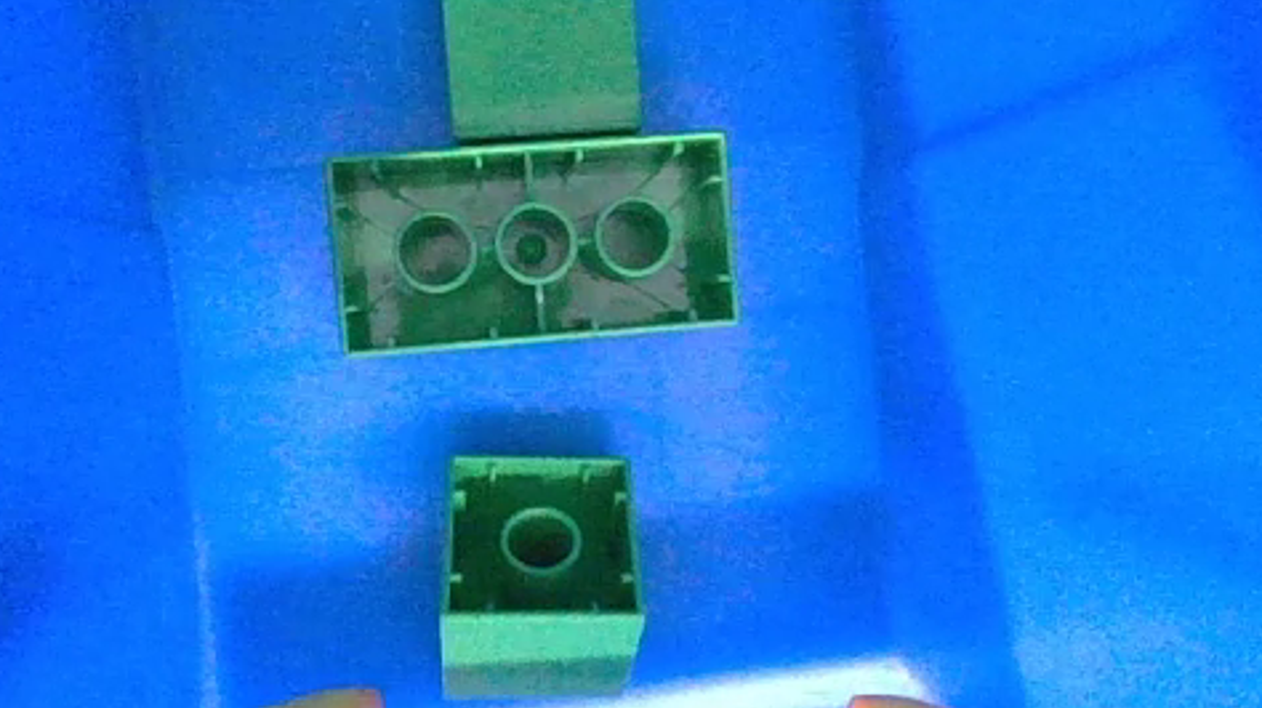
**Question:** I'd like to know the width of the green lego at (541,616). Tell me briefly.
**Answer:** Close to 30 mm.

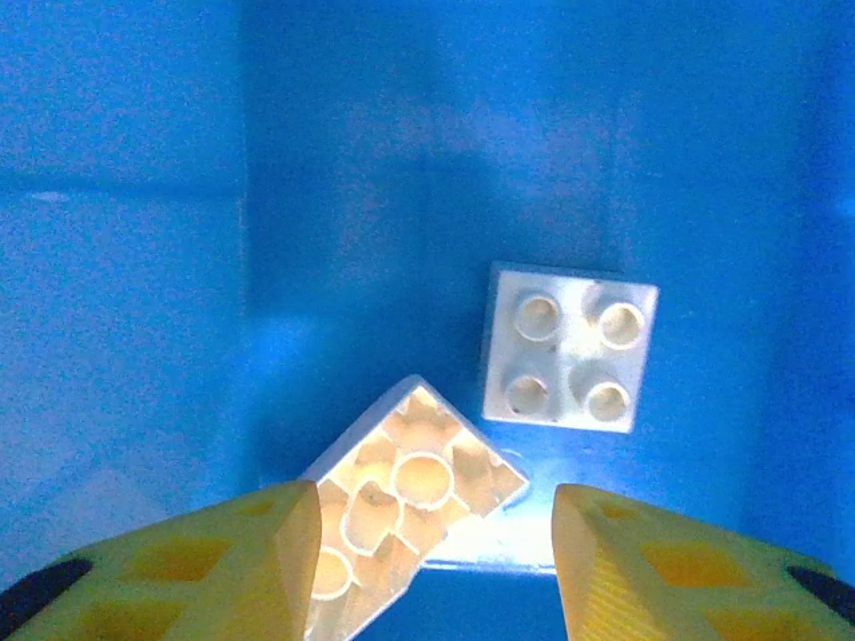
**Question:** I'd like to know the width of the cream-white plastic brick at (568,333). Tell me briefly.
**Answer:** Close to 33 mm.

